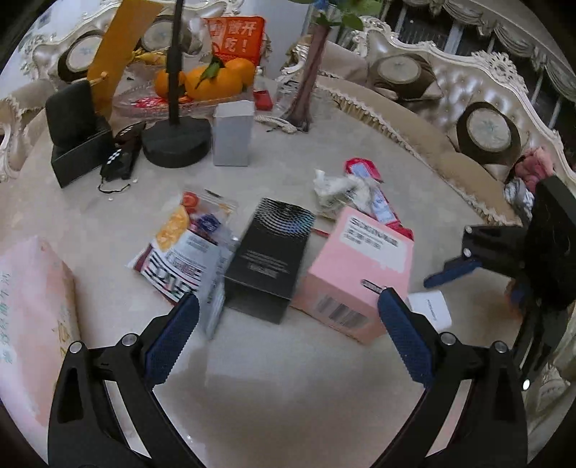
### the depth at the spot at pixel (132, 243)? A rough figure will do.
158 mm

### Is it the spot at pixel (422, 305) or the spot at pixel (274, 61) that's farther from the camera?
The spot at pixel (274, 61)

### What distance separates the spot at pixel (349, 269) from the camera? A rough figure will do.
126 mm

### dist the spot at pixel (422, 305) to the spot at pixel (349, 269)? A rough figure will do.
78 mm

